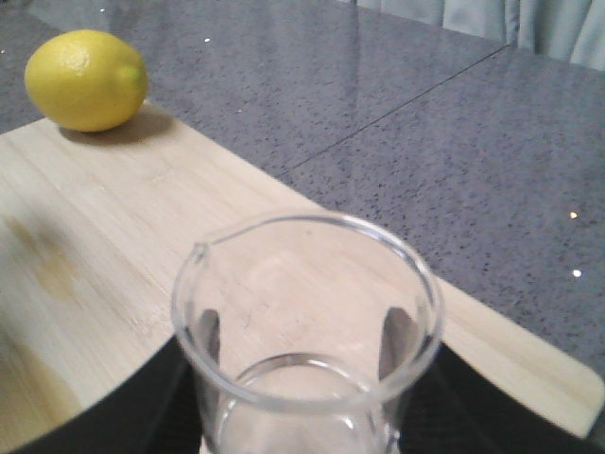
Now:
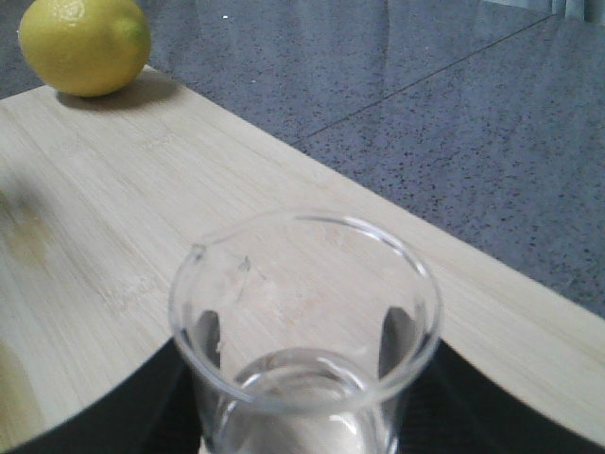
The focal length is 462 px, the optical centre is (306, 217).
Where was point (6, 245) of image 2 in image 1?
[36, 280]
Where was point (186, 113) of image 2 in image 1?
[184, 149]
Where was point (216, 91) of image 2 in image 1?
[205, 120]
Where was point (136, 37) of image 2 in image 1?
[137, 82]
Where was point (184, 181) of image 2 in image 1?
[189, 216]
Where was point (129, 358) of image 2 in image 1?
hidden
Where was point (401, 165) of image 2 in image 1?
[376, 196]
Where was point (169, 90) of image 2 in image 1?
[165, 124]
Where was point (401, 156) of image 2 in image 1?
[376, 187]
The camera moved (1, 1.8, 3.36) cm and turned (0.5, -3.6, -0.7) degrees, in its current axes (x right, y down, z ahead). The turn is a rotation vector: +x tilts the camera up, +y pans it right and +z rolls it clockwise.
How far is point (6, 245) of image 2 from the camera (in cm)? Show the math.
Match in image 1: (36, 280)
Lens distortion: small
Corrected for the turn = (36, 280) rotated by (-0.5, 3.6, 0.7) degrees = (73, 279)
Parallax in x = 73 - 6 = 67 px
Pixels from centre = 73 - 306 = -233 px
Depth = (focal length × move right - pixels from centre × move ahead) / parallax = (462 × 1 - (-233) × 3.36) / 67 = (462 - (-782.88)) / 67 = 1244.88 / 67 = 18.6 cm
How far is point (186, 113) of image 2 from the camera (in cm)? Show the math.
Match in image 1: (184, 149)
Lens distortion: small
Corrected for the turn = (184, 149) rotated by (-0.5, 3.6, 0.7) degrees = (216, 153)
Parallax in y = 153 - 113 = 40 px
Pixels from centre = 153 - 217 = -64 px
Depth = (focal length × move down - pixels from centre × move ahead) / parallax = (462 × 1.8 - (-64) × 3.36) / 40 = (831.6 - (-215.04)) / 40 = 1046.64 / 40 = 26.2 cm
